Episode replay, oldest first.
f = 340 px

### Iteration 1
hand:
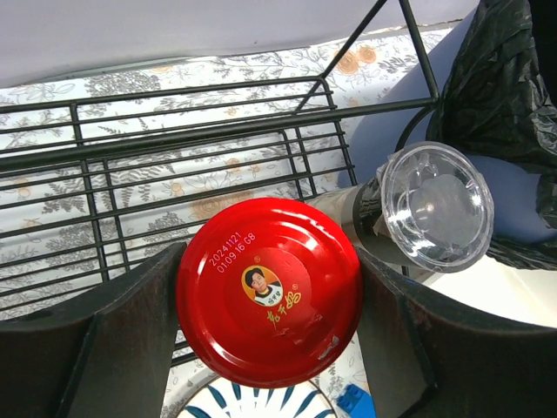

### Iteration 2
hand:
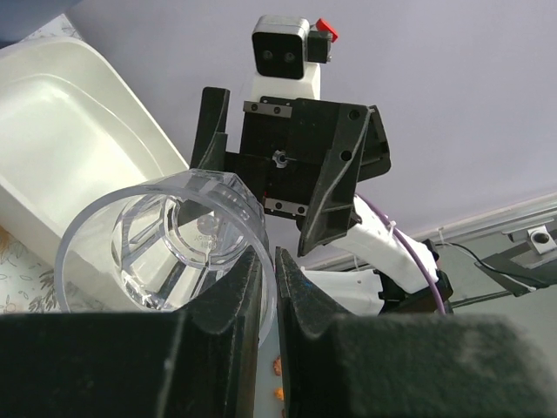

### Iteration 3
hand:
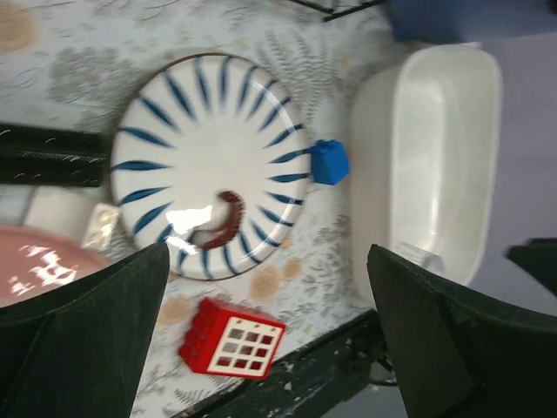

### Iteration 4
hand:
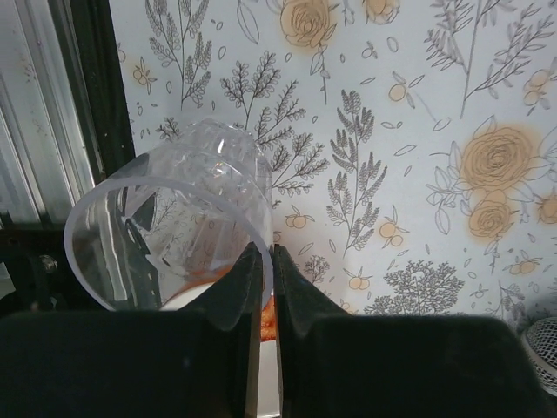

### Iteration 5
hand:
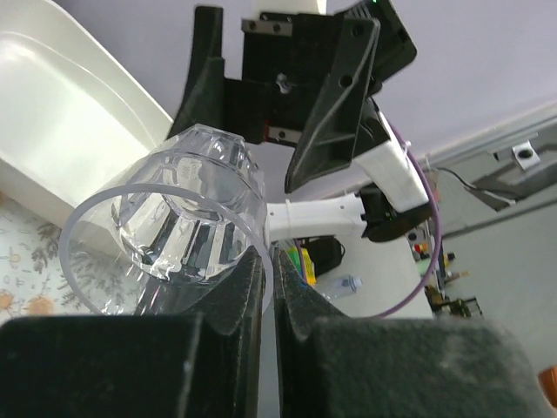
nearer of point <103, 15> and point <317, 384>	point <317, 384>
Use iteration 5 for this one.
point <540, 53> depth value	658 mm
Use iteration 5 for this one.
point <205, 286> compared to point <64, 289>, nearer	point <205, 286>
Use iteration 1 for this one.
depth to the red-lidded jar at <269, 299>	114 mm
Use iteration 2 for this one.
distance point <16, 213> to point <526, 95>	803 mm
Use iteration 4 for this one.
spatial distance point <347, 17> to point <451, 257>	171 mm
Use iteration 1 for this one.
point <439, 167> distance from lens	158 mm
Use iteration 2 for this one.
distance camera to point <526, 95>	622 mm
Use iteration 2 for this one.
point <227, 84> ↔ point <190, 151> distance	167 mm
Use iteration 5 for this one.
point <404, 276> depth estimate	2474 mm
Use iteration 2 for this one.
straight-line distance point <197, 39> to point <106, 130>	236 mm
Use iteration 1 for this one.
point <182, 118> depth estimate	408 mm
